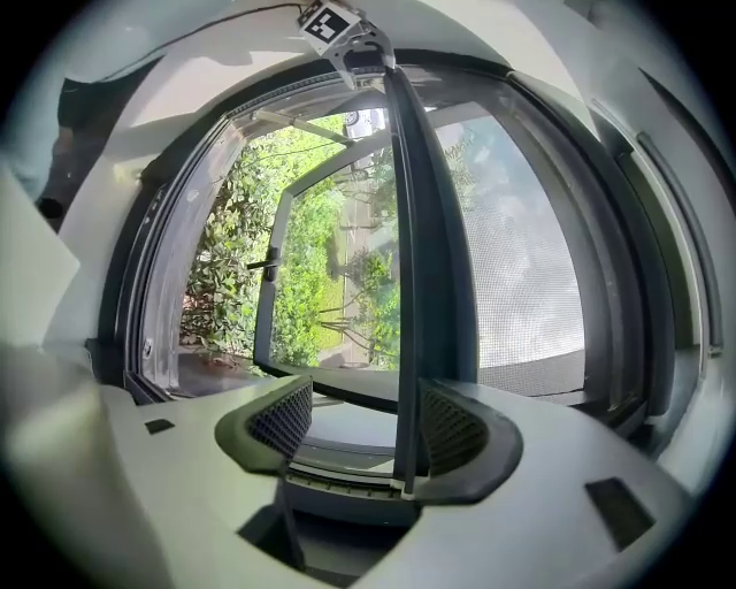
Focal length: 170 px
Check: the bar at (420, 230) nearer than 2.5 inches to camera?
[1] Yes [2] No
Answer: 2
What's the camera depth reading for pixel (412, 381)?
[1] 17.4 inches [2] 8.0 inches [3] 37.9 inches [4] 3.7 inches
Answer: 4
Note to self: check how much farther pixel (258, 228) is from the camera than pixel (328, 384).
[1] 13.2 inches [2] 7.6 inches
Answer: 1
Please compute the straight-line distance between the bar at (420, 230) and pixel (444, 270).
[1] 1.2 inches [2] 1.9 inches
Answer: 1
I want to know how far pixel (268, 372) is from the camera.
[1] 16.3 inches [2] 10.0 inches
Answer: 1
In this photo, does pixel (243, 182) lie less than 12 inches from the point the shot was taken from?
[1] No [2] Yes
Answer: 1
